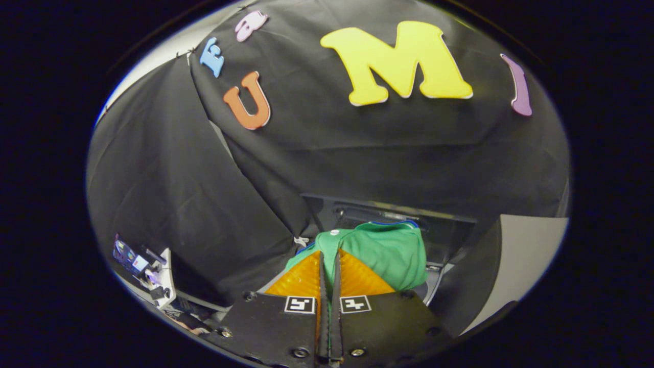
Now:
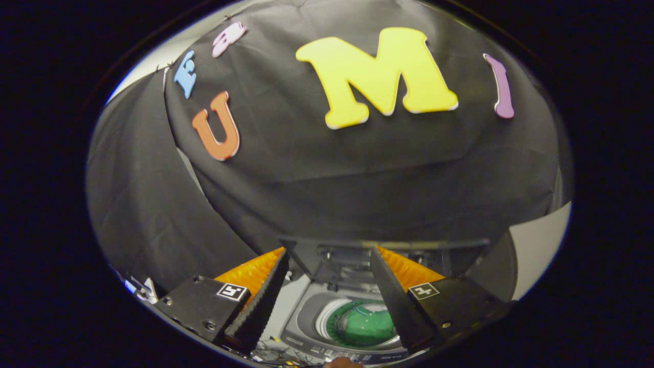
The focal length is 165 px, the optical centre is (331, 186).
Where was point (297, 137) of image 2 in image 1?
[324, 112]
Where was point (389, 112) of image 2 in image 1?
[407, 95]
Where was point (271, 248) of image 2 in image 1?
[293, 213]
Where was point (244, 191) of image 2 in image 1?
[273, 159]
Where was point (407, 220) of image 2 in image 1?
[420, 196]
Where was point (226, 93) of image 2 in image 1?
[256, 72]
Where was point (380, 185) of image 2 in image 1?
[397, 160]
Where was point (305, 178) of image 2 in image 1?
[330, 148]
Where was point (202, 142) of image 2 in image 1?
[233, 114]
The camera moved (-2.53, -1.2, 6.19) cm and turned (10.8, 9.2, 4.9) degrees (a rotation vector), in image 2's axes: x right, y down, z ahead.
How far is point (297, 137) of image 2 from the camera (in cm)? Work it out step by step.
Same point in image 1: (324, 112)
Lens distortion: too large to triangulate
Depth by eye ≈ 48.7 cm
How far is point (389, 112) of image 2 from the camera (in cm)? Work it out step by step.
Same point in image 1: (407, 95)
Lens distortion: too large to triangulate
Depth by eye ≈ 36.8 cm
